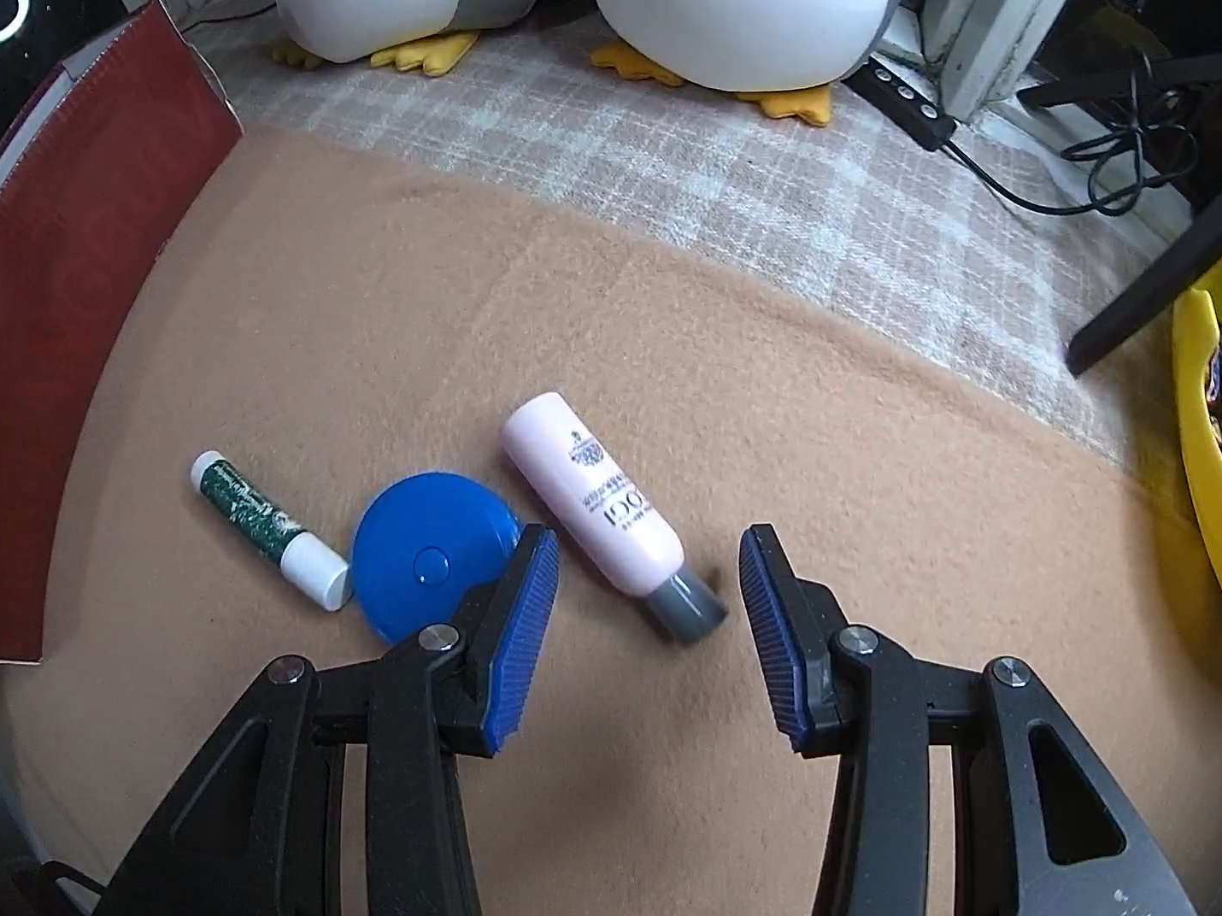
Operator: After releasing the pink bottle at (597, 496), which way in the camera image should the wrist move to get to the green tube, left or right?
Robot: Left
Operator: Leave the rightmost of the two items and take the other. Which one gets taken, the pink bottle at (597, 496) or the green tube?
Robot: The green tube
